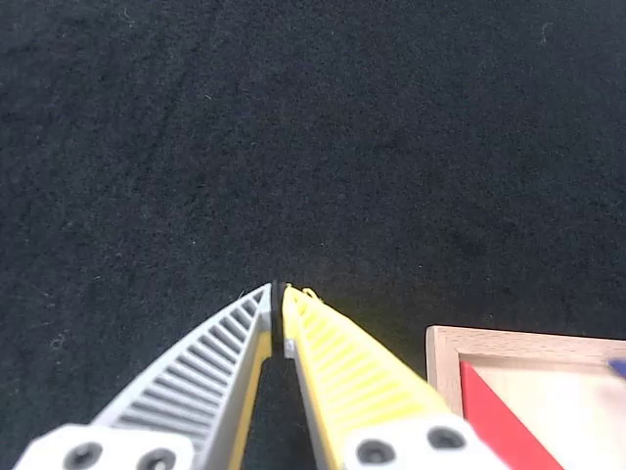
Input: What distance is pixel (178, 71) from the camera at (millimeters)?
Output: 214
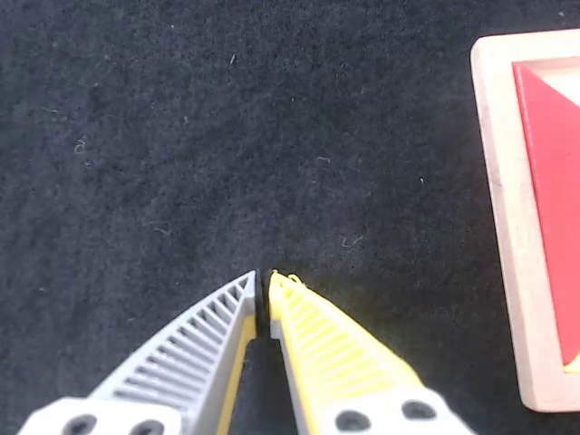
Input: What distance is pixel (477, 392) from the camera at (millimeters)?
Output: 132
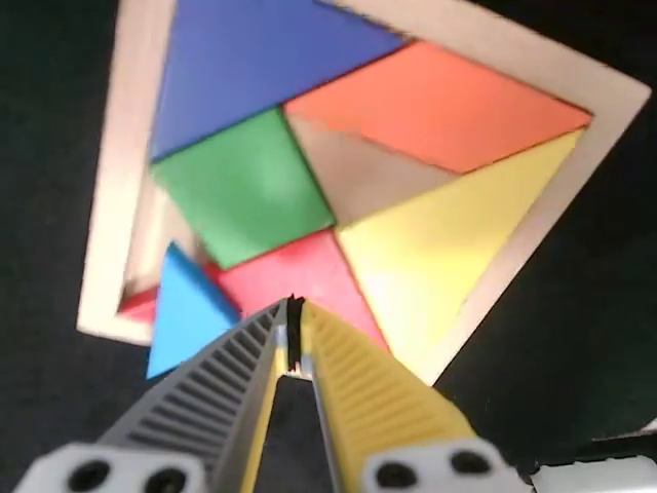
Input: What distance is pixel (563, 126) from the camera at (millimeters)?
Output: 122
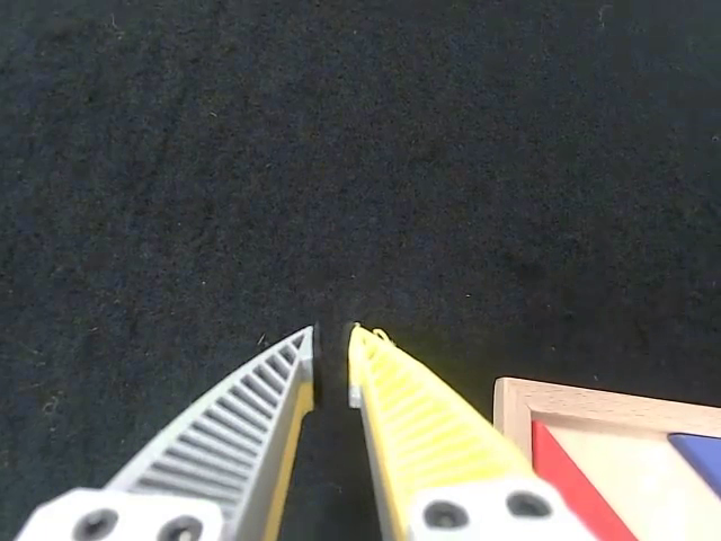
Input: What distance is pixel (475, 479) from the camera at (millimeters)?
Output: 88
